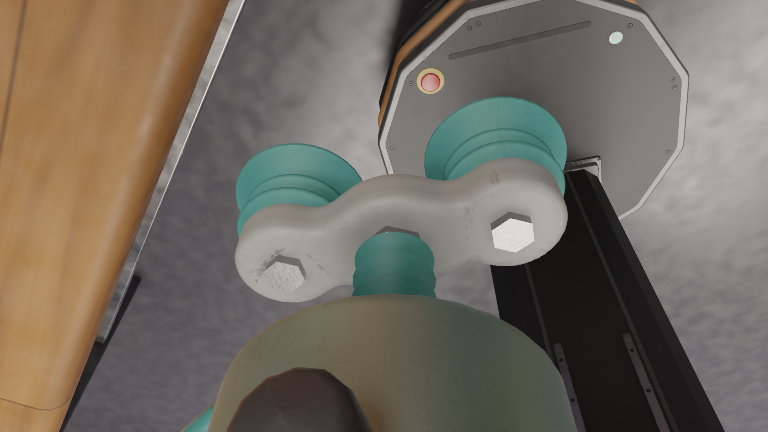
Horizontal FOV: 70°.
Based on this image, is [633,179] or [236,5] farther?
[633,179]

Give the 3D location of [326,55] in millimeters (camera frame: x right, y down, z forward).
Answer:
(-124, -346, 1189)

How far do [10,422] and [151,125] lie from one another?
40.6cm

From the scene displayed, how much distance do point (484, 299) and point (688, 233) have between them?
57.9cm

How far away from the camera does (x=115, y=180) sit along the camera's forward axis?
362 millimetres

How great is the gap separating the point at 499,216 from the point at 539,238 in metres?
0.010

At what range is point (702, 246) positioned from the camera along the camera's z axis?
59.01 inches

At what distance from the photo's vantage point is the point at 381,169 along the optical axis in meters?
1.368

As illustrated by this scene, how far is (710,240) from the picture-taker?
148.5 centimetres

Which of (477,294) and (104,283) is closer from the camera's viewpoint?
(104,283)

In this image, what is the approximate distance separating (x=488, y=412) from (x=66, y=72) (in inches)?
13.32

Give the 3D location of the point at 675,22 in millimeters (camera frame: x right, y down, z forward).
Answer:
(597, -396, 1129)

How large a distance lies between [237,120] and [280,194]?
123.5cm

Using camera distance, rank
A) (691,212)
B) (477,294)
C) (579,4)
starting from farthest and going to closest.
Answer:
(477,294), (691,212), (579,4)

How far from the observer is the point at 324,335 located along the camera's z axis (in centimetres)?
6.5

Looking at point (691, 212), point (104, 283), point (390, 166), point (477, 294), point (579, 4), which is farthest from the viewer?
point (477, 294)

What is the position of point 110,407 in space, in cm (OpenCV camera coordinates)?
(-101.8, 71.2, 205.0)

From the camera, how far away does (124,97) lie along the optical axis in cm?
32.5

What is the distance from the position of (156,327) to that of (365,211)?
1839 mm

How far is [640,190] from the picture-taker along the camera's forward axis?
108.0 cm

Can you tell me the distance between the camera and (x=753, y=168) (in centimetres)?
134.1

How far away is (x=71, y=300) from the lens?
1.429ft

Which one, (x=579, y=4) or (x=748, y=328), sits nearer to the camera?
(x=579, y=4)
